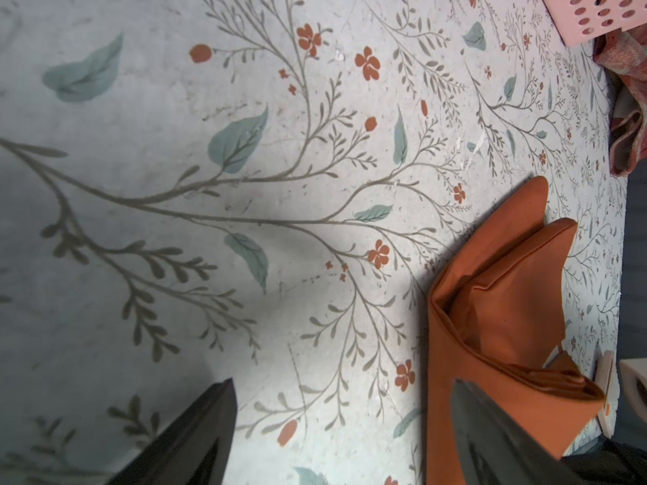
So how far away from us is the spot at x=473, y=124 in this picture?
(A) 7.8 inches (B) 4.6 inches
A
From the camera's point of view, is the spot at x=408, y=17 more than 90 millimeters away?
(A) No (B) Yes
B
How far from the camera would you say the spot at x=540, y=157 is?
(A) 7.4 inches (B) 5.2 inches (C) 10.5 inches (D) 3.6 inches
C
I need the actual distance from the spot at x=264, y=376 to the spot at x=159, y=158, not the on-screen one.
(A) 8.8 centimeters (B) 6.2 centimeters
A
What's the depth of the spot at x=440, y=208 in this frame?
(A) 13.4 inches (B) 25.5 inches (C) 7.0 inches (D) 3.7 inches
C
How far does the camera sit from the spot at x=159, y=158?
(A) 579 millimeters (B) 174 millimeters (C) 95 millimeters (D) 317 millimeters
C
